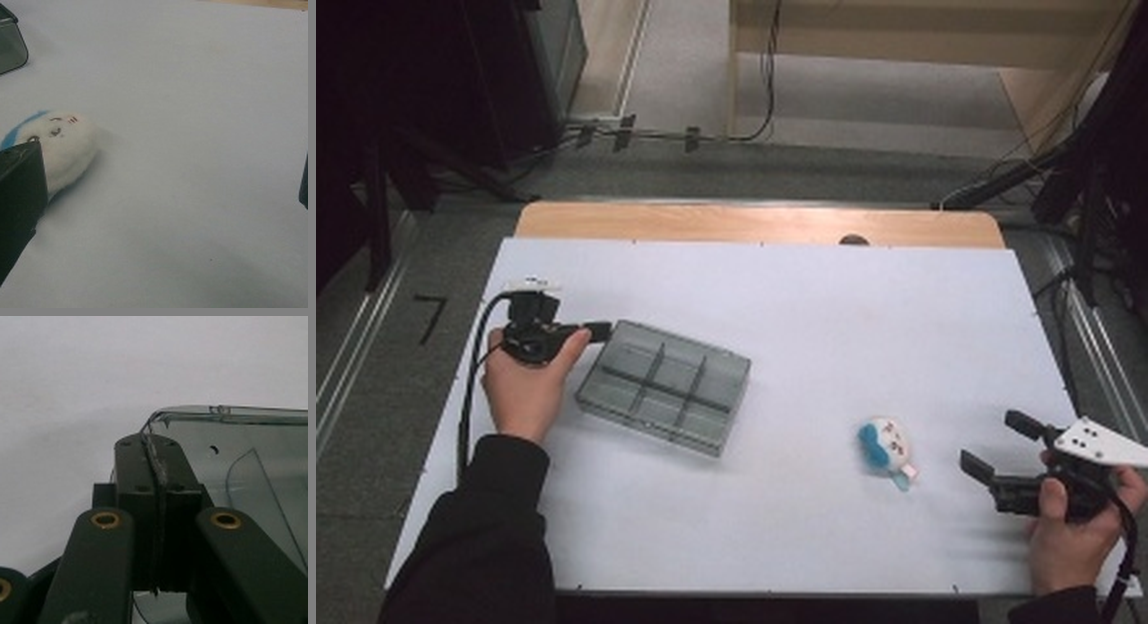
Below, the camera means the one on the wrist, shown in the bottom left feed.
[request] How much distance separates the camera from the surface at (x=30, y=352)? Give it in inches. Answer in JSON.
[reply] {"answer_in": 6.5}
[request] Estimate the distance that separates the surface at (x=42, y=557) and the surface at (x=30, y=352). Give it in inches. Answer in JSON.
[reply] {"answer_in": 3.9}
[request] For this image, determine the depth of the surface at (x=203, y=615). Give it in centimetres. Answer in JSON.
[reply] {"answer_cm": 7.5}
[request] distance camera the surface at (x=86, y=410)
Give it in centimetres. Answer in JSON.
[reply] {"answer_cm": 16.4}
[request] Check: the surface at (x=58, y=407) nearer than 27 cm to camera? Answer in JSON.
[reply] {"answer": true}
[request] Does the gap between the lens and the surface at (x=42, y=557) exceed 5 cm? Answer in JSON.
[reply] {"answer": true}
